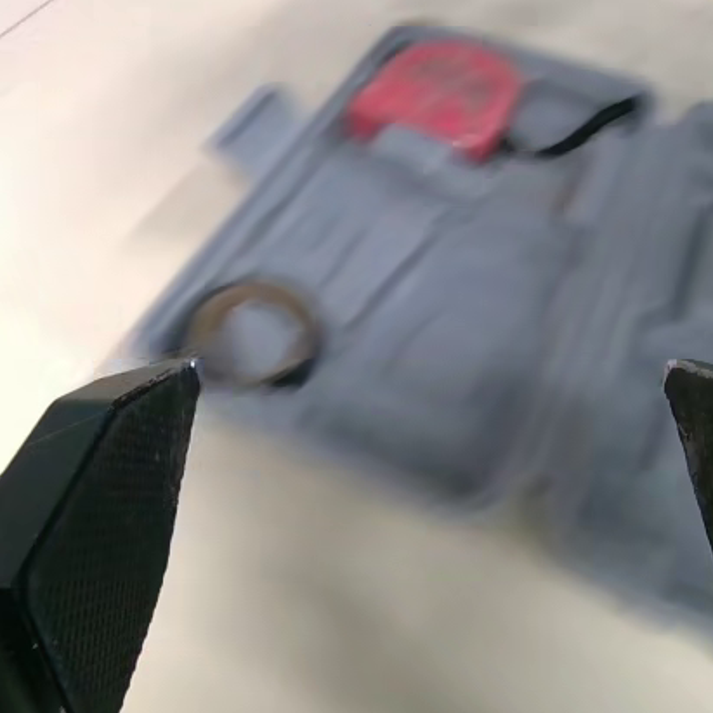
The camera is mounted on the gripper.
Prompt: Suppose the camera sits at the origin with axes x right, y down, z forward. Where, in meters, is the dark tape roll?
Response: (-0.052, -0.005, 0.221)

